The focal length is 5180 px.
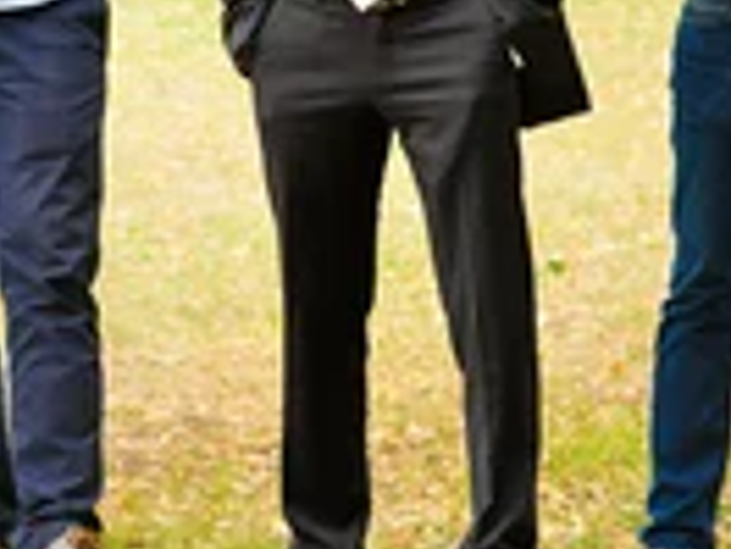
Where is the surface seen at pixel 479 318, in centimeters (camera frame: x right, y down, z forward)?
(19, 7, 856)

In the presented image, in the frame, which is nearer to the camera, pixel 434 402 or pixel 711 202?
pixel 711 202

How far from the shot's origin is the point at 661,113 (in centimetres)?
2252

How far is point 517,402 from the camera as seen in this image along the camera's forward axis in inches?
337

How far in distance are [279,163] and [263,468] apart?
332cm

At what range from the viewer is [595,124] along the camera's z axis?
72.4 feet

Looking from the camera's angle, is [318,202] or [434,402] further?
[434,402]

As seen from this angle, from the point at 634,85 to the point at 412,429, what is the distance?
37.6ft

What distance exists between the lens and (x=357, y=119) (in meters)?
8.53

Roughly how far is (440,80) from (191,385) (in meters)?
5.48

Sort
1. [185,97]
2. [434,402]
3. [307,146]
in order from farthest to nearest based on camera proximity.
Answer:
1. [185,97]
2. [434,402]
3. [307,146]

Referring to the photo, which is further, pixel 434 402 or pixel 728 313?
pixel 434 402

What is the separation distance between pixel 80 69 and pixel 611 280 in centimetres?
743

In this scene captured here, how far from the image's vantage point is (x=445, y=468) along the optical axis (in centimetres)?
1174

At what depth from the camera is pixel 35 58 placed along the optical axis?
9120 millimetres

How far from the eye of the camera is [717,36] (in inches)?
351

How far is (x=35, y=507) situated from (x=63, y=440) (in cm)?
13

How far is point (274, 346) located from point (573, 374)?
45.4 inches

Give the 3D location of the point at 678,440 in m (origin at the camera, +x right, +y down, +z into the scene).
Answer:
(0.55, 0.29, 9.09)

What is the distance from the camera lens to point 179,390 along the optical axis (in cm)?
1372

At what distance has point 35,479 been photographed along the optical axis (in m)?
9.17

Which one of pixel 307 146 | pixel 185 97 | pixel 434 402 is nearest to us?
pixel 307 146

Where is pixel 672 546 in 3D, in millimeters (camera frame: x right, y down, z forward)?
(541, 477, 9112)
